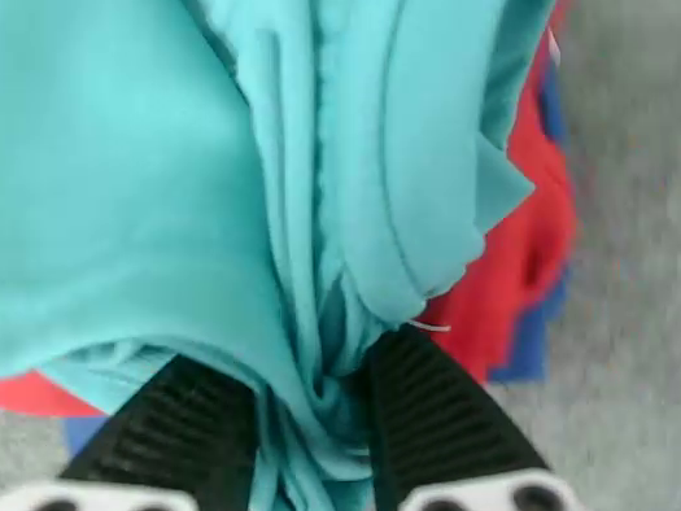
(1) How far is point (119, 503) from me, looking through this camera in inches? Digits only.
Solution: 3.0
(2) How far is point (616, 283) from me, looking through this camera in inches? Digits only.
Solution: 9.2
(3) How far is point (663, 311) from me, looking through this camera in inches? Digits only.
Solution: 9.3
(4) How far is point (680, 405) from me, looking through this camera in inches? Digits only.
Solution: 9.8
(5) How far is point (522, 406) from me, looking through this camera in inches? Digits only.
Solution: 9.9
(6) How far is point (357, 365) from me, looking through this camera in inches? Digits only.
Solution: 4.8
